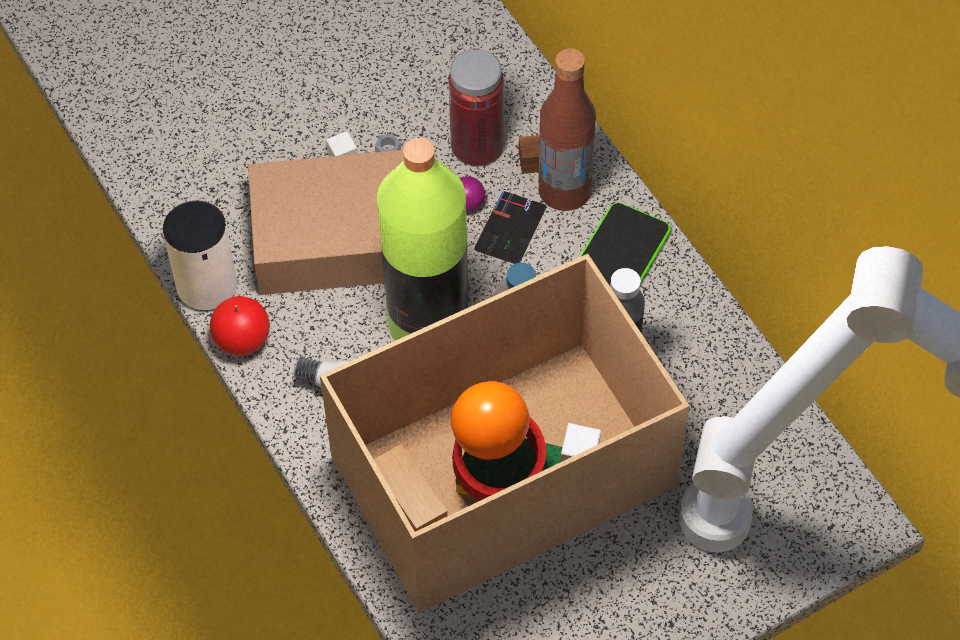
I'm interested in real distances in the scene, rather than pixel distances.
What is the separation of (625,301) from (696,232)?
1.077m

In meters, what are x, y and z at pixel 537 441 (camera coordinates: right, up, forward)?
(0.057, -0.121, 2.191)

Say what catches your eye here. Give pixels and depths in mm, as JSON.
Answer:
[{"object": "bottle", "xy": [422, 241], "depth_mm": 2160}, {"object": "nut", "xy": [387, 141], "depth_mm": 2489}]

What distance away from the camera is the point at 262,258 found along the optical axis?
2.339 m

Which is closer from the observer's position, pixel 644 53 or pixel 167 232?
pixel 167 232

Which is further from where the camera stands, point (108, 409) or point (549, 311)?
point (108, 409)

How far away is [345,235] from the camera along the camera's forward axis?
2353 mm

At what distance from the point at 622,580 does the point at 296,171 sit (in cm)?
57.9

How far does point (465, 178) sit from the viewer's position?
2.422 metres

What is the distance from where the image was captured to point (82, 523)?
3055 mm

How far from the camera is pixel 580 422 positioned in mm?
2299

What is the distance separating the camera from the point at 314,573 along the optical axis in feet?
9.878

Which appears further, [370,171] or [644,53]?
[644,53]

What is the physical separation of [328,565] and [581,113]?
0.951 m

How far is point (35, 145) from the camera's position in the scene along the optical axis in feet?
11.152

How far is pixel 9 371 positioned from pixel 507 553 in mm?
1241

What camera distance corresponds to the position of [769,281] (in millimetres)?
3253

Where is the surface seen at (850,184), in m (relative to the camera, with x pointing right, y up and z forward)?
(0.565, 0.207, 3.344)
